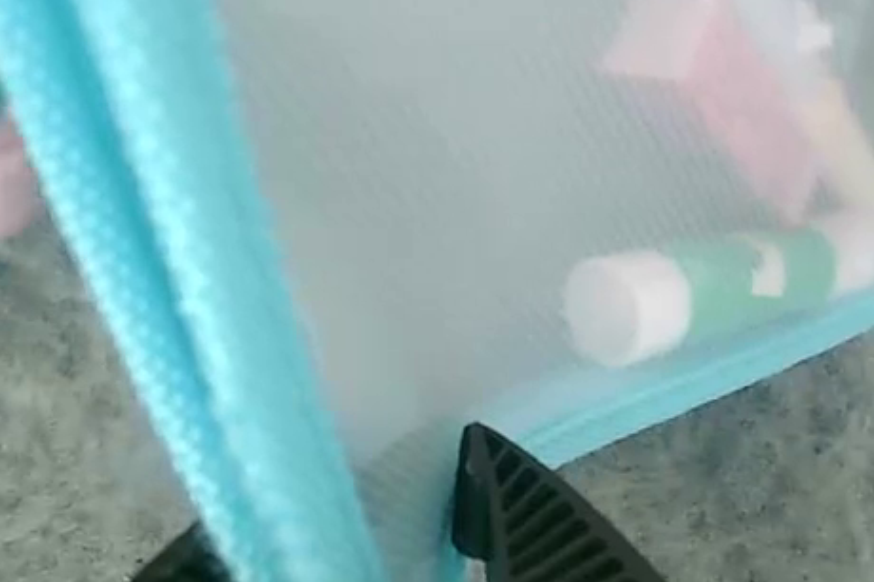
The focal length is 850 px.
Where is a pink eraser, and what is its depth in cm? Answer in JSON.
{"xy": [683, 38], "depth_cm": 17.7}
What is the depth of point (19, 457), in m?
0.185
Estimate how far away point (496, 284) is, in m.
0.169
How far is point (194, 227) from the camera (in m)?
0.079
